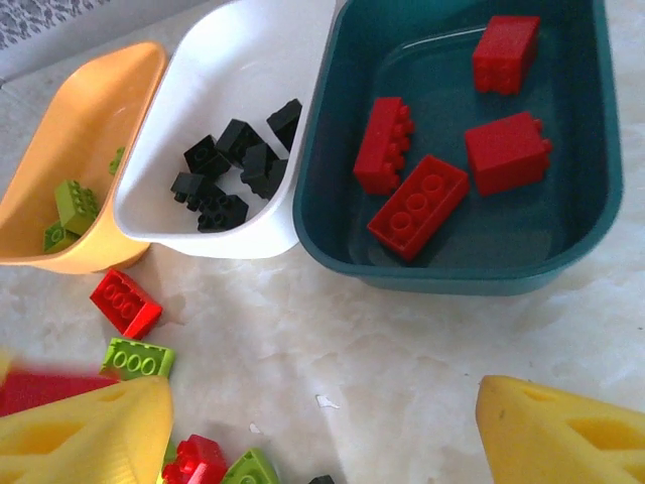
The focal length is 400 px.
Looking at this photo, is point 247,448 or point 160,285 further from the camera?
point 160,285

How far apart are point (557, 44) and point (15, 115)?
2.433 ft

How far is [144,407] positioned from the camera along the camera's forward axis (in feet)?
0.26

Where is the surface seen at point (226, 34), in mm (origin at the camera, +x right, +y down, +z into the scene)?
(-95, -207, 386)

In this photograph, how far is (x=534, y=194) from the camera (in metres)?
0.25

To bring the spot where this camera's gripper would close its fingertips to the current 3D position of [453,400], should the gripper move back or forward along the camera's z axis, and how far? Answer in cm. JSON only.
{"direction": "forward", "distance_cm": 12.8}

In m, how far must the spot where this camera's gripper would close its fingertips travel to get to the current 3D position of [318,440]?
0.17

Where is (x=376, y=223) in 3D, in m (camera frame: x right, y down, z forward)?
(0.035, -0.015, 0.259)

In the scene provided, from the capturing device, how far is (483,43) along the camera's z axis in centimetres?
27.2

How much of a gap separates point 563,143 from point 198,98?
32.0 cm

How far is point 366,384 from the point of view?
0.799 ft

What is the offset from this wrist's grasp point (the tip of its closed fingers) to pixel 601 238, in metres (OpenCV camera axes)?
(0.117, -0.039, 0.072)

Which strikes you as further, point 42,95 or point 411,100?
point 42,95

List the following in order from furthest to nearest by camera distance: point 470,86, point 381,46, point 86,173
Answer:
point 86,173 > point 381,46 > point 470,86

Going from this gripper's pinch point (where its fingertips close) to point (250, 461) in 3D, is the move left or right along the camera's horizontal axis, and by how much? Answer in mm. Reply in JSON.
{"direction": "left", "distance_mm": 45}

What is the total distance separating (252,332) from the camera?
291mm

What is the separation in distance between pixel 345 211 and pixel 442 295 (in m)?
0.09

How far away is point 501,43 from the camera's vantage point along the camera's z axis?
0.870 feet

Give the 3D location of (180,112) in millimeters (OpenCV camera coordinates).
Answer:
(-133, -126, 371)

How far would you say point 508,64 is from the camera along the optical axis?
0.26 meters

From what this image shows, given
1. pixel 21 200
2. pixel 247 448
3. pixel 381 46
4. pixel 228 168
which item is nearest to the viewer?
pixel 247 448

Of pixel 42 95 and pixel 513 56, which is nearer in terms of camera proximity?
pixel 513 56

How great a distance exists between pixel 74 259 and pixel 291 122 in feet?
0.69

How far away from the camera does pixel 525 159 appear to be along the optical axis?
0.751 ft

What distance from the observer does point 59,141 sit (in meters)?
0.43

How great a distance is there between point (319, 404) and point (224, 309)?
0.11 metres

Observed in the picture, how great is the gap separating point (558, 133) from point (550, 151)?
0.01 meters
